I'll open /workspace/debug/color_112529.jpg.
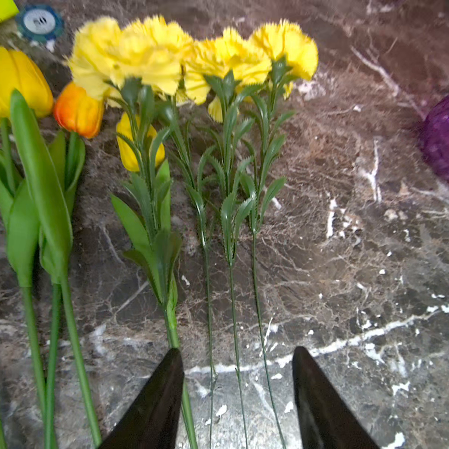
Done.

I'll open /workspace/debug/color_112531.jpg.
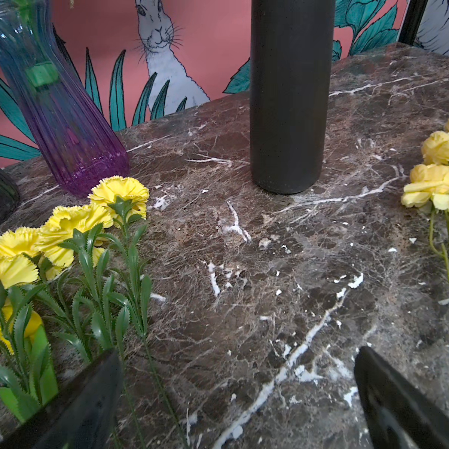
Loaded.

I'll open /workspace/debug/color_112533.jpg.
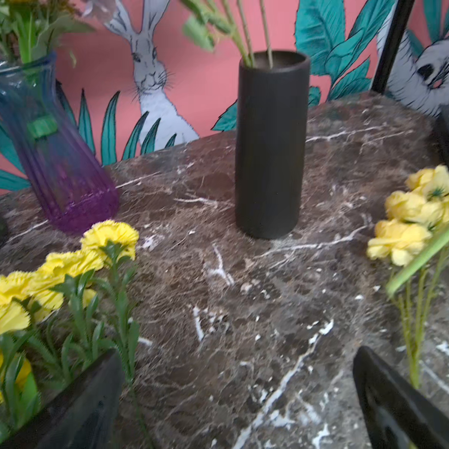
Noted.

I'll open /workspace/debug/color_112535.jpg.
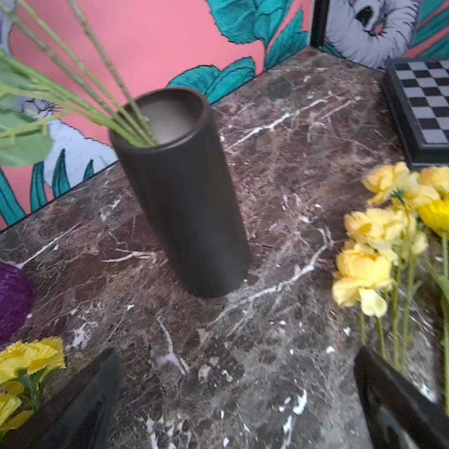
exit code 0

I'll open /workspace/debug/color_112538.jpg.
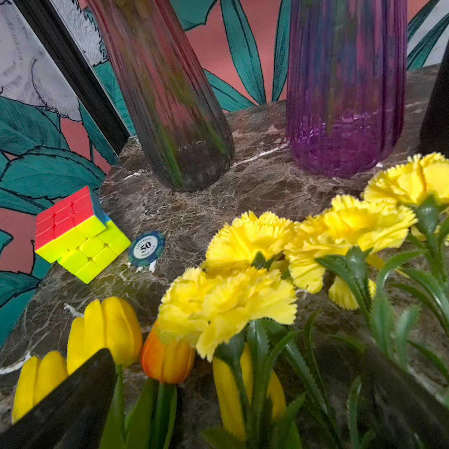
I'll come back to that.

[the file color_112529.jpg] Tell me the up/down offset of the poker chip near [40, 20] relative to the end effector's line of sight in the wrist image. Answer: Up 13.8 centimeters.
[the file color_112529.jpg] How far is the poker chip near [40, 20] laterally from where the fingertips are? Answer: Left 18.8 centimeters.
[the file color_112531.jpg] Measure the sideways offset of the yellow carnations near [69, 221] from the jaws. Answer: Left 17.4 centimeters.
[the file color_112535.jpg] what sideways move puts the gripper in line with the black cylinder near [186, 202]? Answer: Left 3.7 centimeters.
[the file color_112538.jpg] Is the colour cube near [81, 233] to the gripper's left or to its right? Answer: Left.
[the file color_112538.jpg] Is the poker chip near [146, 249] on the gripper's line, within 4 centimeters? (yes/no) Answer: No.
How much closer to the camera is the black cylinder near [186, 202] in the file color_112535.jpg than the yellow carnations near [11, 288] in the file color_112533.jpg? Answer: 8.7 centimeters.
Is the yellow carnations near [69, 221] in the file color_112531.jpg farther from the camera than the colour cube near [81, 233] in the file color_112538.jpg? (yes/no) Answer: Yes.
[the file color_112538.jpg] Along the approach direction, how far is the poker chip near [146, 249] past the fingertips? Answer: 14.8 centimeters.
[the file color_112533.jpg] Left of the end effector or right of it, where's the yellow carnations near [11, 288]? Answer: Left.
